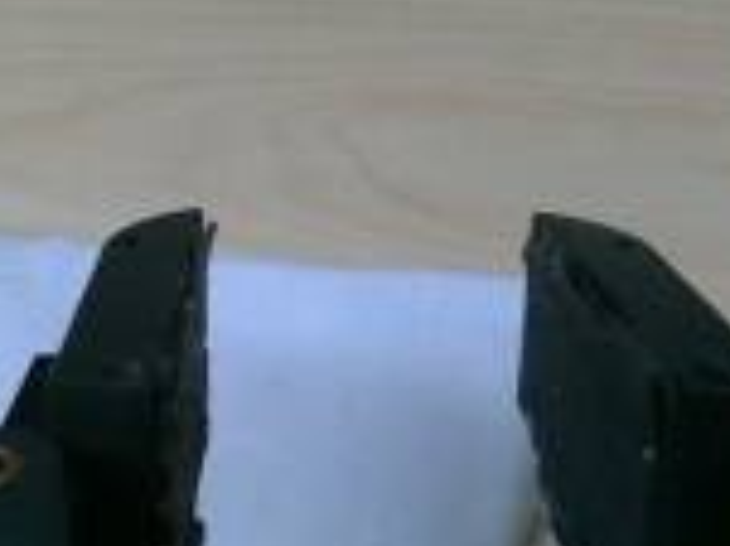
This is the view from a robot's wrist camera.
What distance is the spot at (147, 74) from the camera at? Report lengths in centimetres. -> 21.3 cm
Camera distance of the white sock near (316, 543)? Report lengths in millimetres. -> 150 mm
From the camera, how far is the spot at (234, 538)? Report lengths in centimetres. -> 15.1 cm
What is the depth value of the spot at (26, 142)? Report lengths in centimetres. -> 20.4 cm
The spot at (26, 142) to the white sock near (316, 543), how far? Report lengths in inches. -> 4.1 in
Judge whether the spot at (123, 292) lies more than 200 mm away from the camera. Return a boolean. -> false
